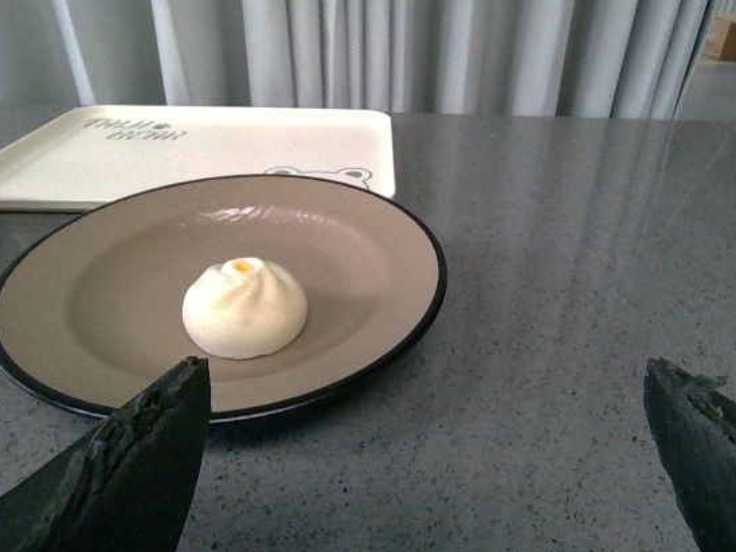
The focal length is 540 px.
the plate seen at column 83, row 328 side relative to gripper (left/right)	Left
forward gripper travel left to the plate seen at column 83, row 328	0.127 m
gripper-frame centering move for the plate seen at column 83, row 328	0.147 m to the left / 0.089 m down
